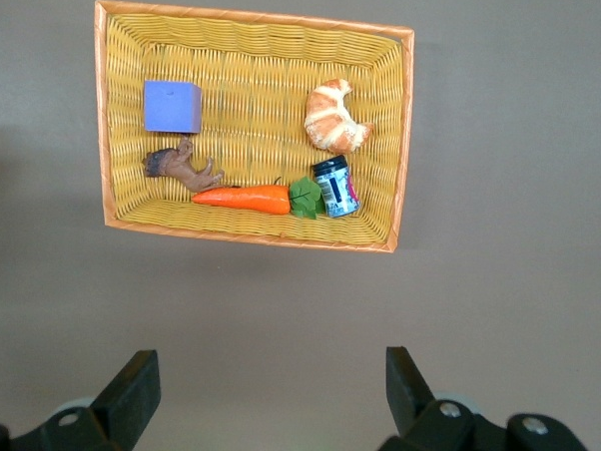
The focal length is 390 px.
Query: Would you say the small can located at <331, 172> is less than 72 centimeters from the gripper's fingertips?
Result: yes
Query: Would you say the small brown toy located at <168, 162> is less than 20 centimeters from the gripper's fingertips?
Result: no
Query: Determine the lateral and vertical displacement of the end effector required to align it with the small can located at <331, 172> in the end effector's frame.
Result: right 5.7 centimeters; up 7.3 centimeters
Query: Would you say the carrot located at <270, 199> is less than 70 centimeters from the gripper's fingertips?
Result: yes
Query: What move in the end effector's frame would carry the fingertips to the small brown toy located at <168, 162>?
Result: left 16.7 centimeters; up 8.7 centimeters; forward 38.2 centimeters
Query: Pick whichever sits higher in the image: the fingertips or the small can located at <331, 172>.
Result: the small can located at <331, 172>
